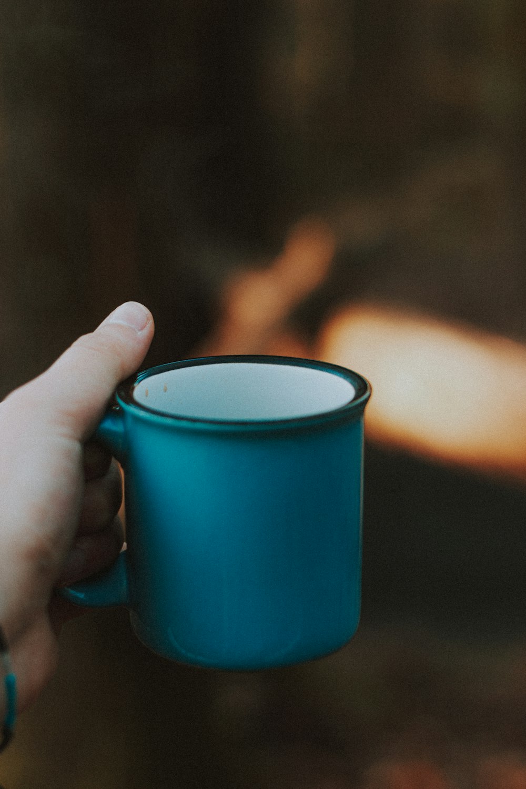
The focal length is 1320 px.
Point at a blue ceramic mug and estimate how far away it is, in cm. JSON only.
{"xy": [238, 509], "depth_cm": 42.3}
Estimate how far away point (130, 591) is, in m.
0.462
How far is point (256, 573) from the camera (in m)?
0.428
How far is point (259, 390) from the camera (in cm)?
49.3
